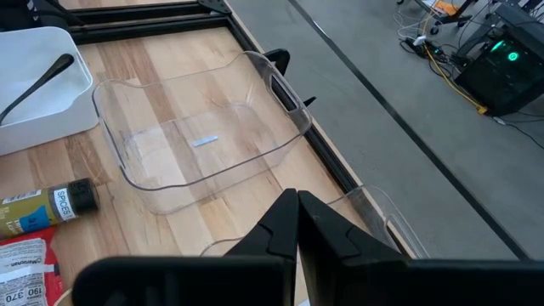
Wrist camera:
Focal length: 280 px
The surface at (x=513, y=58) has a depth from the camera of 221.5 centimetres.
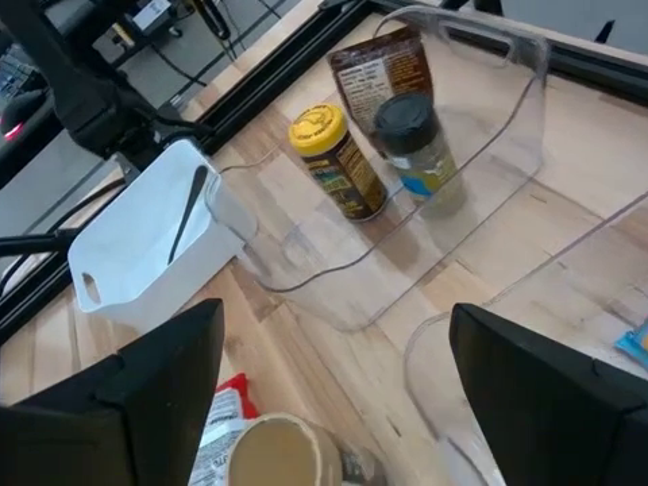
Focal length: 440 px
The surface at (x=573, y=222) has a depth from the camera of 33.7 centimetres.
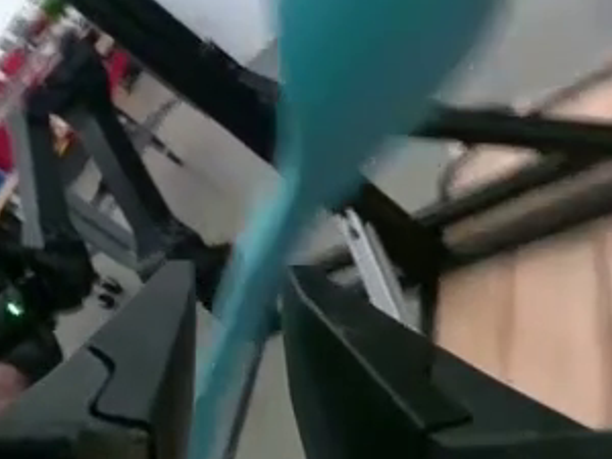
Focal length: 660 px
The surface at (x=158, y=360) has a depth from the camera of 7.0 centimetres.
